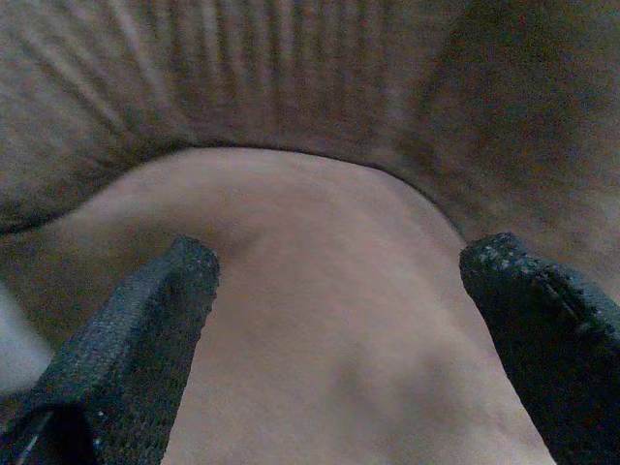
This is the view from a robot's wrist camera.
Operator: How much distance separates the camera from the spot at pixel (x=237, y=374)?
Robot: 379 mm
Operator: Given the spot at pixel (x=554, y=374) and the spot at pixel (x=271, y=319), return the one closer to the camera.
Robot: the spot at pixel (x=554, y=374)
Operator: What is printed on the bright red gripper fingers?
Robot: The fingers are dark, not bright red.
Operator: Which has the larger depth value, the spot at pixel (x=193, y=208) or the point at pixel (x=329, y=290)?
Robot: the spot at pixel (x=193, y=208)
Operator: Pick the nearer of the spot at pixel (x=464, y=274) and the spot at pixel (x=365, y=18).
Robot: the spot at pixel (x=464, y=274)
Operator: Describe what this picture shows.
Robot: Two dark, rough-textured gripper fingers reach in from the lower corners over a smooth brownish surface, with darker, ridged brown material behind it.
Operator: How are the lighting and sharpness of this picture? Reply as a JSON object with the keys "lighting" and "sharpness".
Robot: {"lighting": "dim", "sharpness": "blurry"}
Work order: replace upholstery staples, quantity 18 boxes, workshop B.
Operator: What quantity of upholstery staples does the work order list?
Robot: 18 boxes
